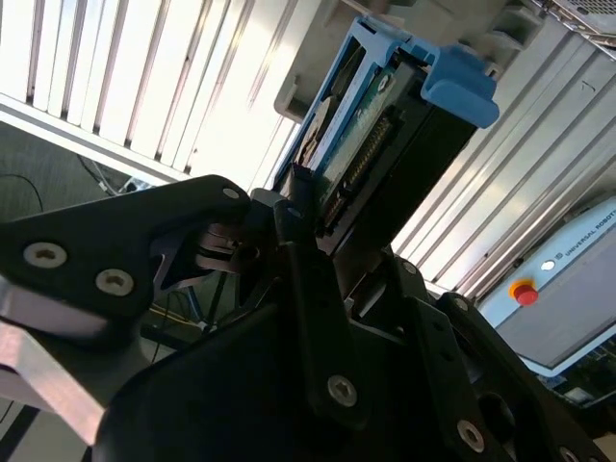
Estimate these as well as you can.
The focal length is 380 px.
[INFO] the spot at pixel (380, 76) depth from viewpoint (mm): 128
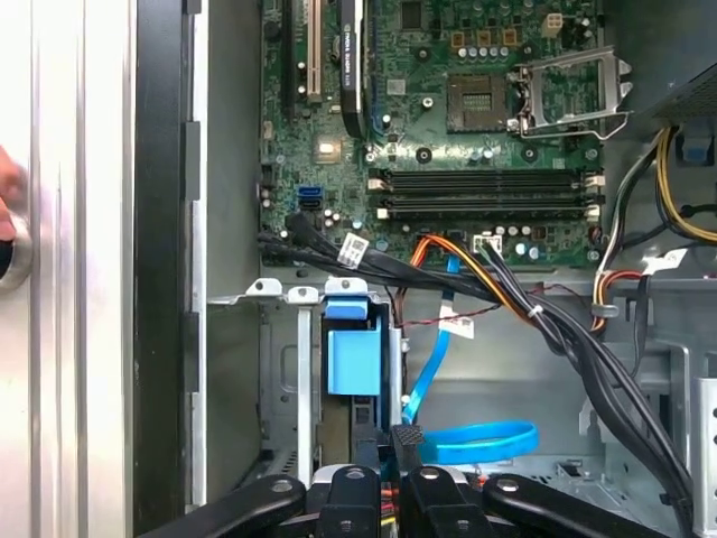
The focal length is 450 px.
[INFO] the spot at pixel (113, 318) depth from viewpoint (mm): 355
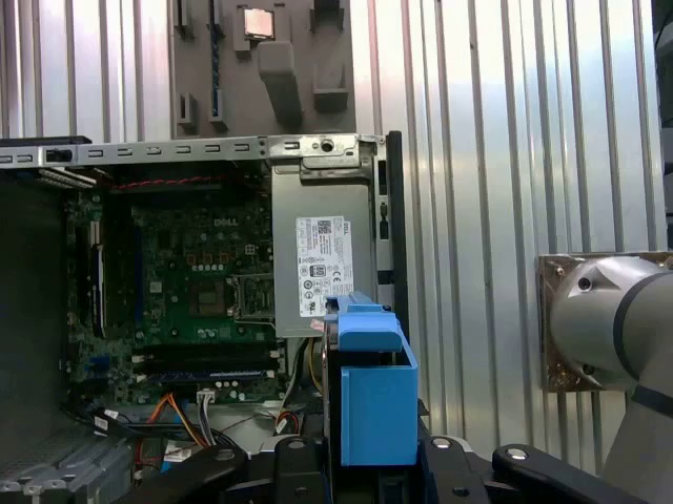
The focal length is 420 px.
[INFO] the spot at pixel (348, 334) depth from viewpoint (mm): 117
